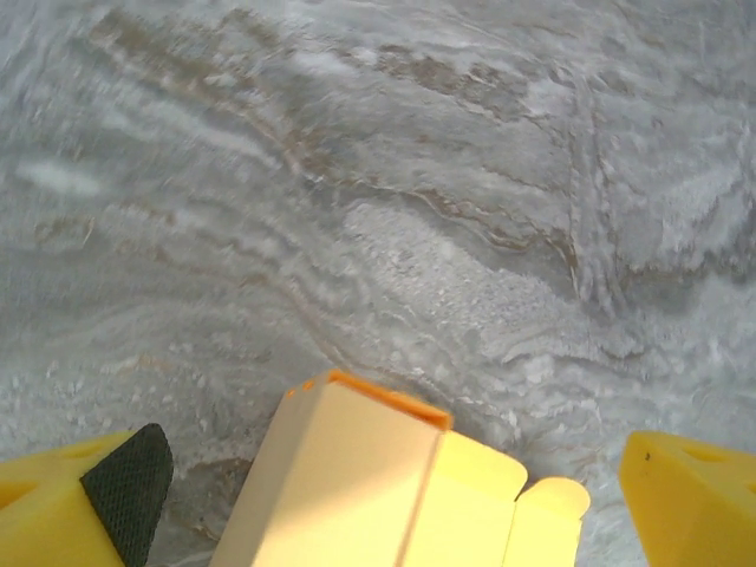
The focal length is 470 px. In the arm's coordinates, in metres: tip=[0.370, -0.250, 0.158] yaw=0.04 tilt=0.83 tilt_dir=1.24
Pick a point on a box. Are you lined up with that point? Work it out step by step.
Box: at (353, 484)
Spot straight below the gripper: (339, 452)
Gap right in the image: about 0.005 m
Gap up in the image: about -0.009 m
Image right, in the arm's axes = (cos(yaw), sin(yaw)) = (cos(0.04), sin(0.04)) = (0.999, 0.040)
Image up, in the arm's axes = (-sin(yaw), cos(yaw)) = (-0.040, 0.999)
Move = gap right * image right + gap up * image up = 0.005 * (0.999, 0.040) + (-0.009) * (-0.040, 0.999) = (0.005, -0.009) m
New position = tip + move = (0.370, -0.250) + (0.005, -0.009) = (0.375, -0.259) m
Length of the move = sqrt(0.005^2 + (-0.009)^2) = 0.010 m
Lined up (within 0.02 m)? 0.010 < 0.02, so yes
